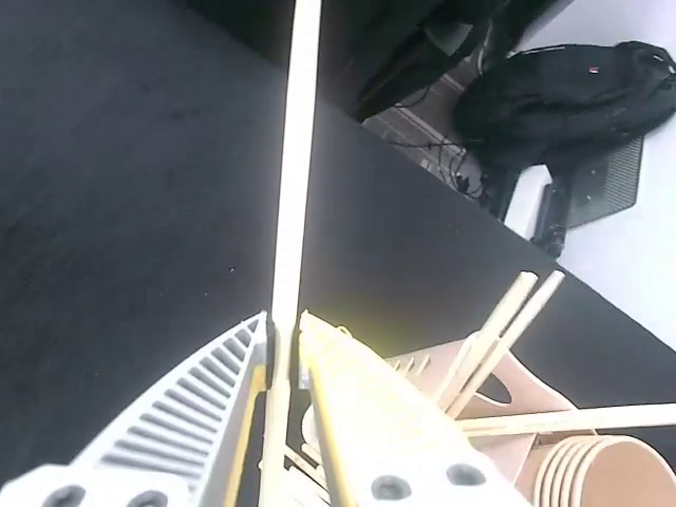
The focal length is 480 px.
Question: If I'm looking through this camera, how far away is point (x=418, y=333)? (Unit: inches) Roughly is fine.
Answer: 16 inches

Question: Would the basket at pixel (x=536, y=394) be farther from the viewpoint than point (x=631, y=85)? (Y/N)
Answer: N

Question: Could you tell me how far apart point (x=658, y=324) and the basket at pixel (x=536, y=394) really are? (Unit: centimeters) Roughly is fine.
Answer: 76 centimeters

